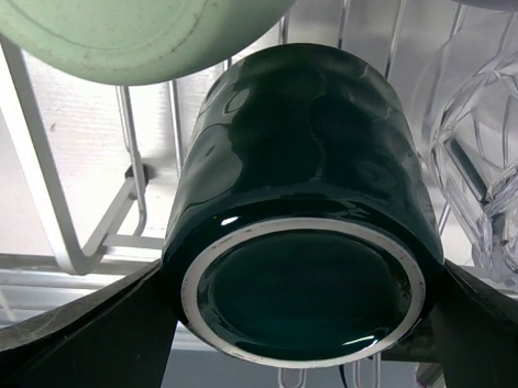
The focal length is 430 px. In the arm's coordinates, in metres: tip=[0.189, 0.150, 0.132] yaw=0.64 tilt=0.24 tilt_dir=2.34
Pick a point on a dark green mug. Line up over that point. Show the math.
Dark green mug: pixel (302, 258)
Where the gripper would land: (304, 265)
Offset right in the image ≈ 0.002 m
Offset up in the image ≈ 0.028 m
Image right, in the arm's axes = (cos(yaw), sin(yaw)) = (cos(0.64), sin(0.64)) = (0.802, 0.597)
Image up, in the arm's axes = (-sin(yaw), cos(yaw)) = (-0.597, 0.802)
Move = offset right × image right + offset up × image up = 0.002 × (0.802, 0.597) + 0.028 × (-0.597, 0.802) = (-0.015, 0.024) m
Target = tip + move = (0.189, 0.150) + (-0.015, 0.024) = (0.174, 0.174) m
Distance to move = √((-0.015)² + 0.024²) = 0.028 m
Lined up already (within 0.02 m)? 0.028 ≥ 0.02, so no
